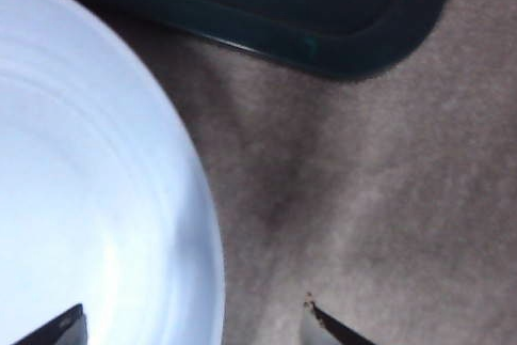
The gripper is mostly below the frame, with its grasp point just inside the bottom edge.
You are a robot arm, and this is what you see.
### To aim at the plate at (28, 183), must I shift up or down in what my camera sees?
up

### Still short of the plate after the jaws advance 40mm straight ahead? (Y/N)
Y

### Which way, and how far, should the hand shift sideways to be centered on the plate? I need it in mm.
left by 62mm

